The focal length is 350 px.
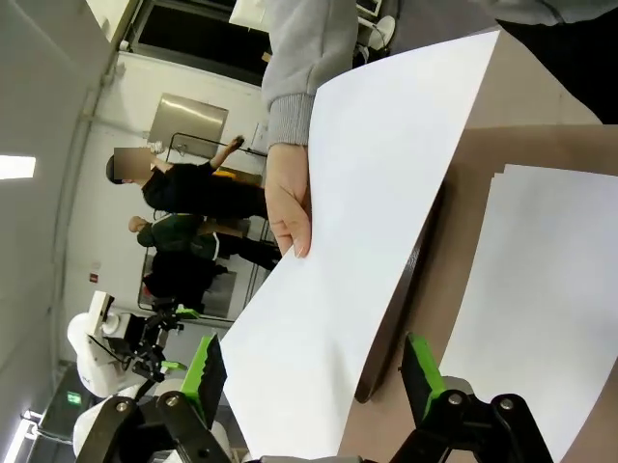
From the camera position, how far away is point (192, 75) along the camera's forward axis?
3.70m

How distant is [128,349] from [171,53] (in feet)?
13.79

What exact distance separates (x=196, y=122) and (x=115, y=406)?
419.6 cm

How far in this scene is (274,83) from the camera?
312mm

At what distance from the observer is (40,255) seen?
285.1 cm

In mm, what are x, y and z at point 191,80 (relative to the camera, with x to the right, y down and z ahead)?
(-1432, -1939, 3703)

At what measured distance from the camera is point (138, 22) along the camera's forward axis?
3.37 meters

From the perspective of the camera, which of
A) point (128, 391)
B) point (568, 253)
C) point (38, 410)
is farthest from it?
point (38, 410)

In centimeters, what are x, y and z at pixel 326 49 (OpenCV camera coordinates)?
(1.5, -18.1, 29.4)

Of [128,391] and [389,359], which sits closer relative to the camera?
[389,359]

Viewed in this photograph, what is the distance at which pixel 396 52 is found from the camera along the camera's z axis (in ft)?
7.96

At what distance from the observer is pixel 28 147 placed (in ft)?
7.14

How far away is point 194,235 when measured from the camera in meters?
3.31

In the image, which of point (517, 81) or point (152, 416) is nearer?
point (152, 416)

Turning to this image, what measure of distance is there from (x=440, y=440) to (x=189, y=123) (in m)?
4.23

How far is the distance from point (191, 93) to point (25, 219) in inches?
93.14

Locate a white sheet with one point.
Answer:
[378,193]

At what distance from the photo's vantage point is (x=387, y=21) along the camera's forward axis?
8.277 feet
